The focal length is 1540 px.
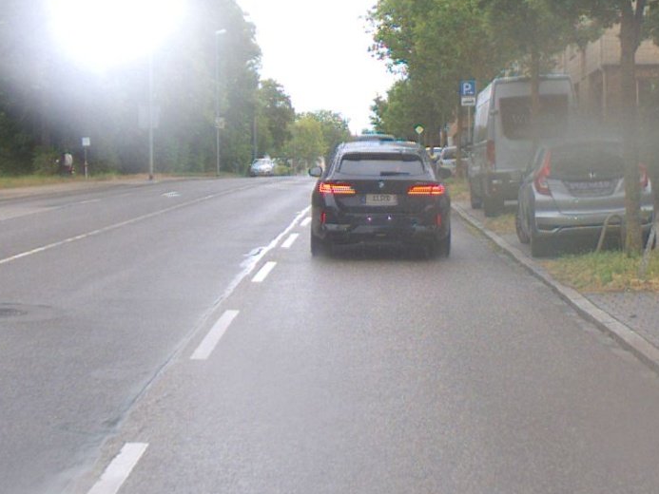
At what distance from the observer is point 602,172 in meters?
19.9

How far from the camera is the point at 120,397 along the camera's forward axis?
9.36m

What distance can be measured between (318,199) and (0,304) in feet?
20.5

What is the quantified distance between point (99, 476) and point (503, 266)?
1234 cm

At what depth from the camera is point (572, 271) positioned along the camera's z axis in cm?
1739

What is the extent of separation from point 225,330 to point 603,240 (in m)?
8.22

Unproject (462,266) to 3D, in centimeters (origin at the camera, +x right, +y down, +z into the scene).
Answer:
(166, 23, 1906)

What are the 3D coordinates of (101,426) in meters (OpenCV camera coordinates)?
(-1.21, 0.90, 8.33)

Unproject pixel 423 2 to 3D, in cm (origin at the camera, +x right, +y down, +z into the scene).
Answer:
(275, -683, 4460)

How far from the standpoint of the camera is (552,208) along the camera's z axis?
20.0m

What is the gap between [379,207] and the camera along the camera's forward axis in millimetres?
19606

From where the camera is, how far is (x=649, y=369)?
10.6 m

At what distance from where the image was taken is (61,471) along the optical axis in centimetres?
724

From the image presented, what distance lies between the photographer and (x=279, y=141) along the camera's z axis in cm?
1963

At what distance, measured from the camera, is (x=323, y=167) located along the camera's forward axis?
889 inches
